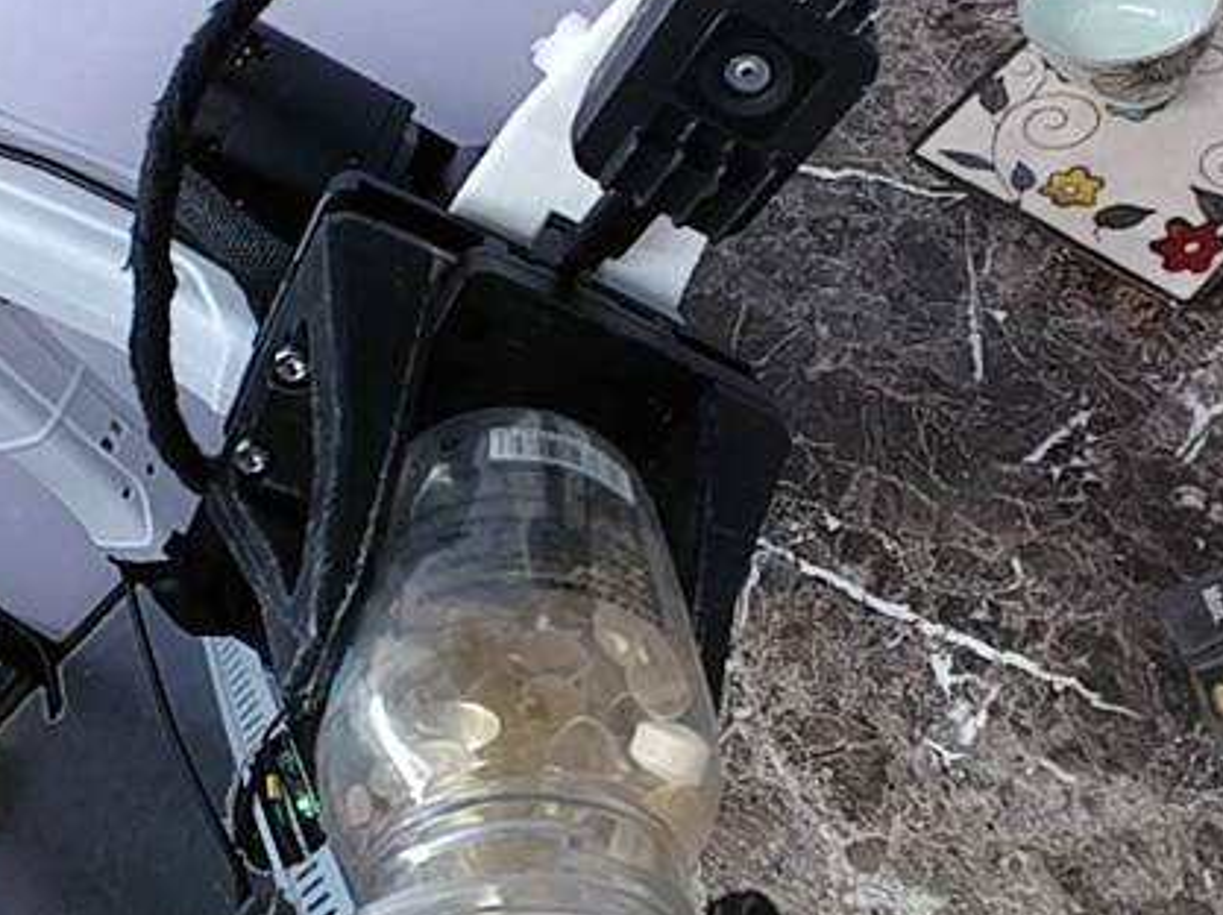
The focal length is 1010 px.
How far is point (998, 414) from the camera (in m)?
0.43
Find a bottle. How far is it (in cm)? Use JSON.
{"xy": [514, 740], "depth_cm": 9.8}
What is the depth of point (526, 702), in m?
0.10
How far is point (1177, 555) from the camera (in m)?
0.34
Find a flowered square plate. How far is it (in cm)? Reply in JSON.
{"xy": [1159, 195], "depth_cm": 42.7}
